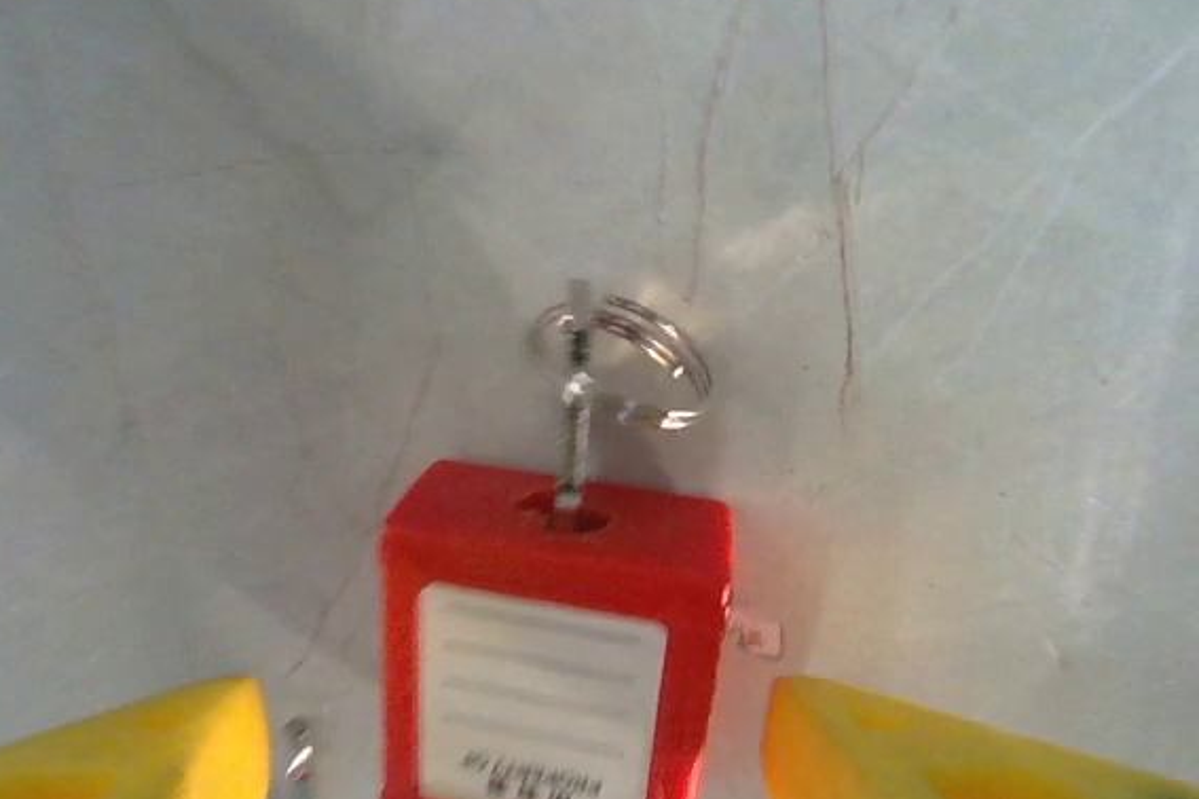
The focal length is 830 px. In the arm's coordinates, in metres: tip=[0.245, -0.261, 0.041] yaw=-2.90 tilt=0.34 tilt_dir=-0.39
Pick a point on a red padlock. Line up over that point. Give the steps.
Red padlock: at (555, 673)
Going straight down, the gripper lands at: (520, 718)
Error right in the image ≈ 0.004 m
Error up in the image ≈ 0.006 m
Image right, in the arm's axes = (cos(yaw), sin(yaw)) = (cos(-2.90), sin(-2.90)) = (-0.971, -0.239)
Image up, in the arm's axes = (-sin(yaw), cos(yaw)) = (0.239, -0.971)
Move = error right * image right + error up * image up = 0.004 * (-0.971, -0.239) + 0.006 * (0.239, -0.971) = (-0.002, -0.007) m
New position = tip + move = (0.245, -0.261) + (-0.002, -0.007) = (0.243, -0.268) m
Distance to move = sqrt((-0.002)^2 + (-0.007)^2) = 0.007 m
Already lined up (within 0.02 m)? 0.007 < 0.02, so yes
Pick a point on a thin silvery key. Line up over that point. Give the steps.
Thin silvery key: at (576, 428)
Going straight down, the gripper lands at: (520, 718)
Error right in the image ≈ 0.002 m
Error up in the image ≈ 0.029 m
Image right, in the arm's axes = (cos(yaw), sin(yaw)) = (cos(-2.90), sin(-2.90)) = (-0.971, -0.239)
Image up, in the arm's axes = (-sin(yaw), cos(yaw)) = (0.239, -0.971)
Move = error right * image right + error up * image up = 0.002 * (-0.971, -0.239) + 0.029 * (0.239, -0.971) = (0.005, -0.029) m
New position = tip + move = (0.245, -0.261) + (0.005, -0.029) = (0.250, -0.290) m
Distance to move = sqrt(0.005^2 + (-0.029)^2) = 0.029 m
Already lined up (within 0.02 m)? 0.029 >= 0.02, so no
